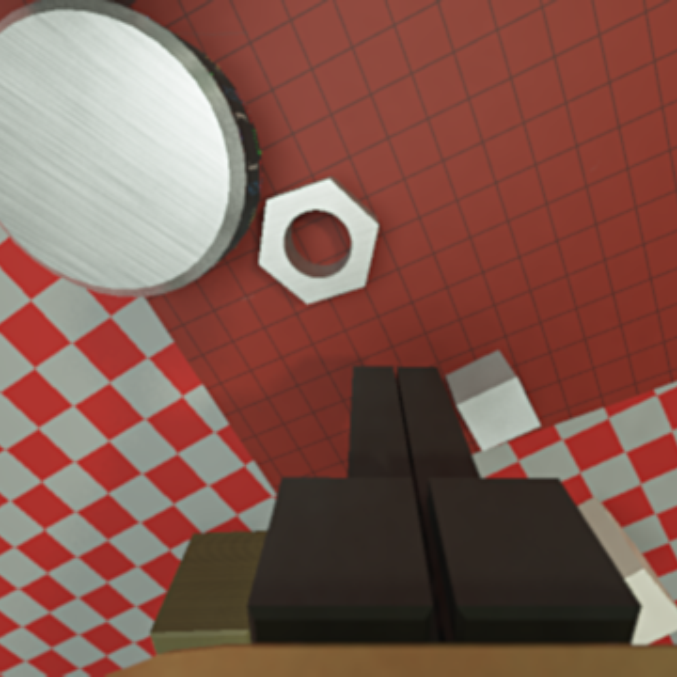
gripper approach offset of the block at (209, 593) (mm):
26
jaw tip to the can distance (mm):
113
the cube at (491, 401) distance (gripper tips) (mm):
55
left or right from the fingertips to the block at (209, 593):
left
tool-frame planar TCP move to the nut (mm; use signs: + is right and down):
-32, -34
